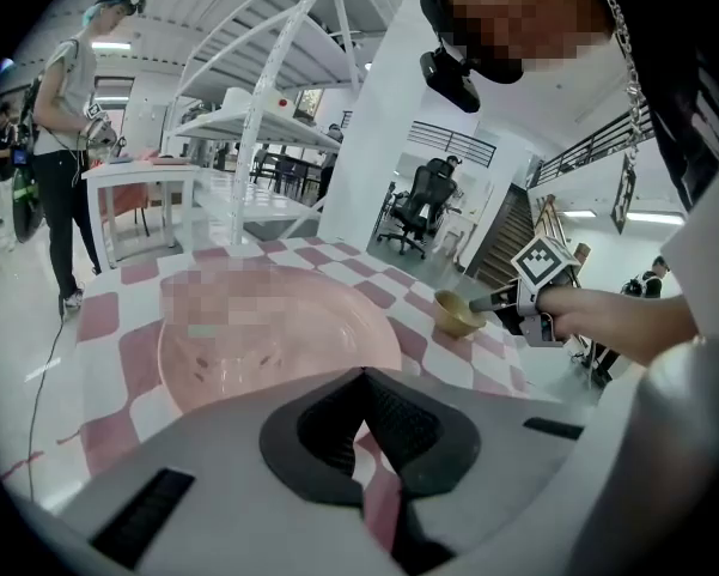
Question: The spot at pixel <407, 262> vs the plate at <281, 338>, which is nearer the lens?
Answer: The plate at <281, 338>

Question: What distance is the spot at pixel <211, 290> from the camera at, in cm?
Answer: 18.5 centimeters

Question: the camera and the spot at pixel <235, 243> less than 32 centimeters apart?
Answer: Nope

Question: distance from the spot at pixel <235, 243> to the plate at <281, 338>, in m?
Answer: 0.599 meters

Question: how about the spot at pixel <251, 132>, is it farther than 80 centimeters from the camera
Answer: Nope

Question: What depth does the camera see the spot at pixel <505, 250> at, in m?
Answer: 2.641 meters

